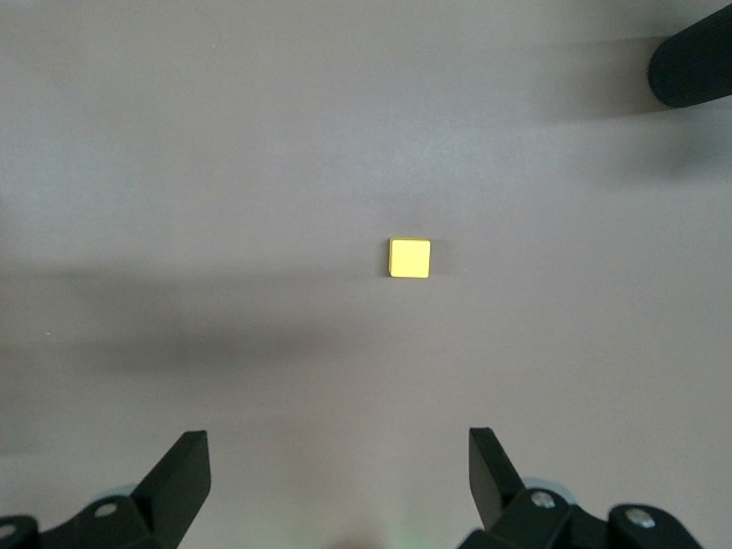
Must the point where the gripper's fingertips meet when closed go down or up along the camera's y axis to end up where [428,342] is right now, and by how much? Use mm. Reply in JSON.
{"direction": "down", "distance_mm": 39}

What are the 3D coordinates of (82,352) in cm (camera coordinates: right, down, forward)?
(-42.8, 11.5, 65.6)

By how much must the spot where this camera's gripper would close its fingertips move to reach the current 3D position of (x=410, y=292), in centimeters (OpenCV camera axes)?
(7.1, -3.6, 48.5)

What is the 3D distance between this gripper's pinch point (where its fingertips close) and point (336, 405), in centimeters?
53.3

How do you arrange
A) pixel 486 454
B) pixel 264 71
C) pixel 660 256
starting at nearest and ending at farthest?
pixel 486 454, pixel 264 71, pixel 660 256

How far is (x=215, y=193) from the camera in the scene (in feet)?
2.03

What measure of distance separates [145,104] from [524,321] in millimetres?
617

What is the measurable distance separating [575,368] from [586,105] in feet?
1.26

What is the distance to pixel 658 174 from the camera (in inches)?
24.58

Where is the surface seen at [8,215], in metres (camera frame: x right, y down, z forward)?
(-0.509, -0.086, 0.619)

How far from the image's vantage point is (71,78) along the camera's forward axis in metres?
0.59

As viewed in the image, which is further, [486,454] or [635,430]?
[635,430]

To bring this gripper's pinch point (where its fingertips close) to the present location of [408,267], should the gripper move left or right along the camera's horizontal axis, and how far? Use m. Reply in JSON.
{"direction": "right", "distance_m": 0.064}

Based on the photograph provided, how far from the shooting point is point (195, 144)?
0.61m

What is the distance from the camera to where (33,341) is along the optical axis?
65.2 centimetres

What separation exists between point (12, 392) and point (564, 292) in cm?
84.5

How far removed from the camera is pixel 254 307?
0.65 meters

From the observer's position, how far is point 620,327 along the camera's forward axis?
0.66 metres

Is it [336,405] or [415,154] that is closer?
[415,154]

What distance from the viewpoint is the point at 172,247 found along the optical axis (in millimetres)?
631

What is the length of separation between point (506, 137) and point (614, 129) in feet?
0.50

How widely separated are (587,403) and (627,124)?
0.42 metres

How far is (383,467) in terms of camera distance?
697mm

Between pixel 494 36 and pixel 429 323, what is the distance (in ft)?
1.33

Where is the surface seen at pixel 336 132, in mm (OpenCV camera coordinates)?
(-44, -198, 608)

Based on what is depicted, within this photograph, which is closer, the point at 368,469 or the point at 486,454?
the point at 486,454

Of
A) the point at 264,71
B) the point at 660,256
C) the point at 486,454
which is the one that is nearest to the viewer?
the point at 486,454
